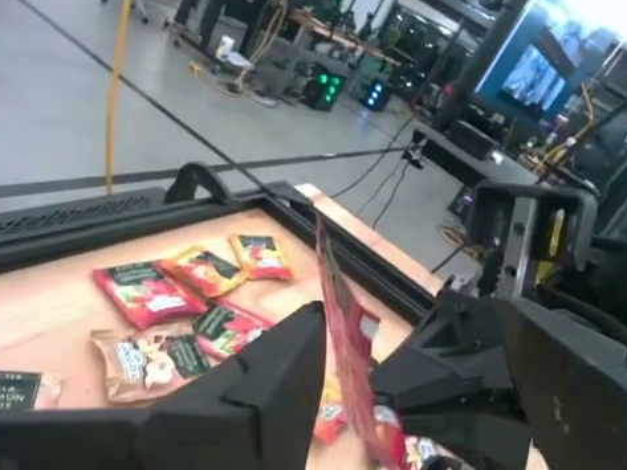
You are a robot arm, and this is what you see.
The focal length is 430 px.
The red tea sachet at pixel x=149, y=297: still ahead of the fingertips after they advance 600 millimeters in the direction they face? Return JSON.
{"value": false}
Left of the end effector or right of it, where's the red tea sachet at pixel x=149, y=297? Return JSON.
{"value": "left"}
